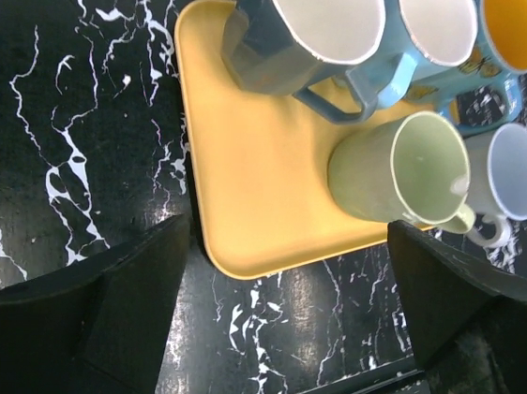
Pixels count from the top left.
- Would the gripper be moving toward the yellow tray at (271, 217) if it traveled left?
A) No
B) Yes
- B
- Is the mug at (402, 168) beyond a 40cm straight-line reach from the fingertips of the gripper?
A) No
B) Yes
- A
